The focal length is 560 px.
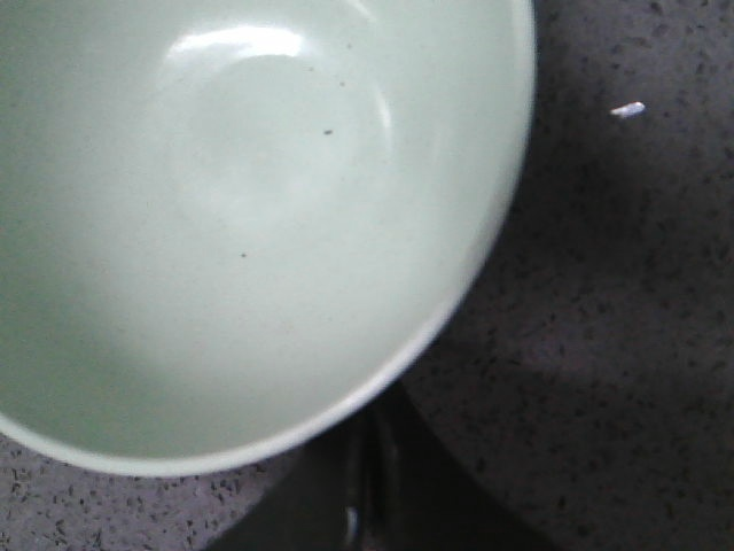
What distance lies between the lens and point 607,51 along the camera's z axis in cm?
13.6

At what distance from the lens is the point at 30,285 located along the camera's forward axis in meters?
0.126

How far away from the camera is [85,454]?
9.5cm

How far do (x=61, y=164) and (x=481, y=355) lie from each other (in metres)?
0.113

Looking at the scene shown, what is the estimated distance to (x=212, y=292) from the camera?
0.450 ft

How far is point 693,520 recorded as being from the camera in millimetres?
126

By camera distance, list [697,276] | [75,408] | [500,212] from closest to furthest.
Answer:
[500,212] < [75,408] < [697,276]

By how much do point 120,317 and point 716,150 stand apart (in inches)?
5.56

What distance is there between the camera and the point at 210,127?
0.147 metres

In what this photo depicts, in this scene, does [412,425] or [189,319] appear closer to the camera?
[412,425]

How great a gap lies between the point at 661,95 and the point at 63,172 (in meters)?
0.145

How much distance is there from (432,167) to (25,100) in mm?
98

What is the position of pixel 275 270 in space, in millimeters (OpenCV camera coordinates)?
(-21, 2, 138)

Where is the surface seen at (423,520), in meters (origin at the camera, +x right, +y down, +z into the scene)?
(0.007, 0.030, 0.066)

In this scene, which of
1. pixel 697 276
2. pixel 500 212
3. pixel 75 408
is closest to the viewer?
pixel 500 212

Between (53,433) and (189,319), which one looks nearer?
(53,433)

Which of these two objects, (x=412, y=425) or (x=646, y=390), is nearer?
(x=412, y=425)

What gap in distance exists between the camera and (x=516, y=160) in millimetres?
83

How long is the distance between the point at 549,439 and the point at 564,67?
0.292ft

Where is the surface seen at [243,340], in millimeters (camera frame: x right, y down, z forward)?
(-26, 17, 125)

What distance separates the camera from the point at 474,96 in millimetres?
102

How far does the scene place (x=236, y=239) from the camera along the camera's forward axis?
0.144m

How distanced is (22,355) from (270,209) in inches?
2.45
